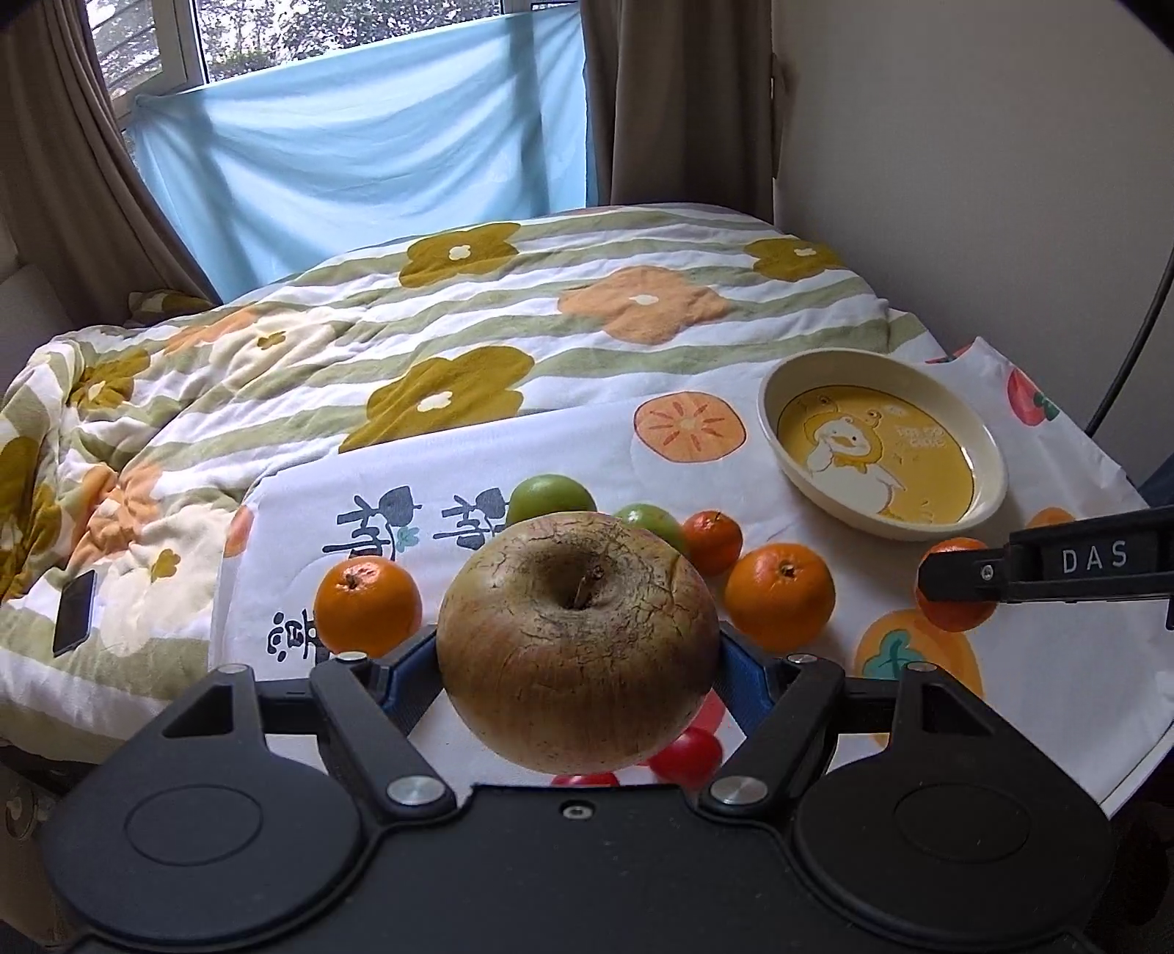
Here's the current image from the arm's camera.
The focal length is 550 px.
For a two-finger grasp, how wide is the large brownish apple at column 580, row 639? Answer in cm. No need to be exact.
7 cm
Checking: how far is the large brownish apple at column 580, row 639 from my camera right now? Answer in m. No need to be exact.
0.11 m
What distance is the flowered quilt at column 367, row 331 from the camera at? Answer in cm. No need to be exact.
93 cm
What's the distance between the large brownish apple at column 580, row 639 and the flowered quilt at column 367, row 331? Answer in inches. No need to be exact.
39 in
